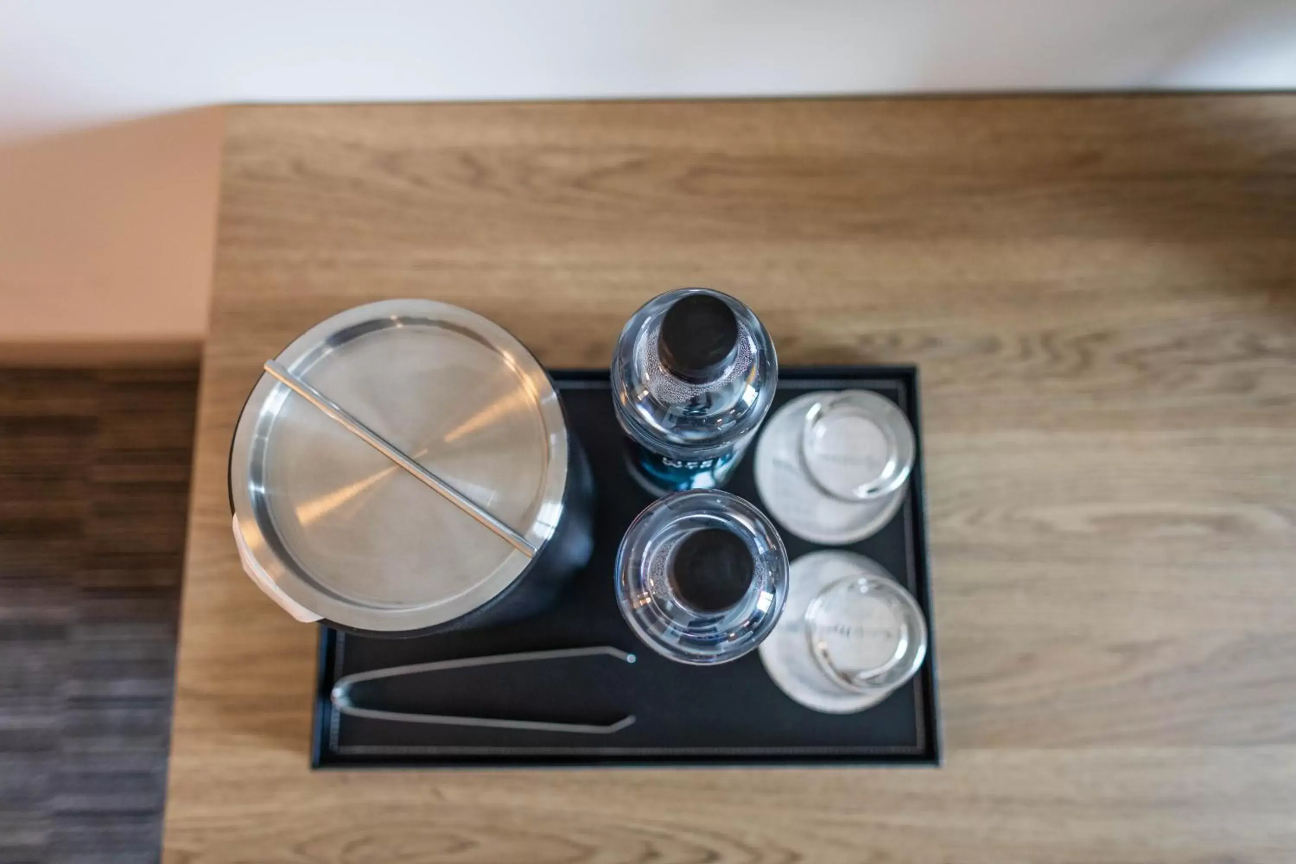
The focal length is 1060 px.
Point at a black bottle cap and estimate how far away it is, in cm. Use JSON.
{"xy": [697, 337], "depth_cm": 45.3}
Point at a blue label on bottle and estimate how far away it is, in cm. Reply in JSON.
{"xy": [679, 469], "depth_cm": 55.9}
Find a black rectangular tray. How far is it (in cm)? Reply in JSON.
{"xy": [648, 683], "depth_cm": 61.2}
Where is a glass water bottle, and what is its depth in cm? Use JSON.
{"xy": [692, 386], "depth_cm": 48.2}
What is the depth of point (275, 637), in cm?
62.9
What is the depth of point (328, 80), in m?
0.655
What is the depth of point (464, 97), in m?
0.675
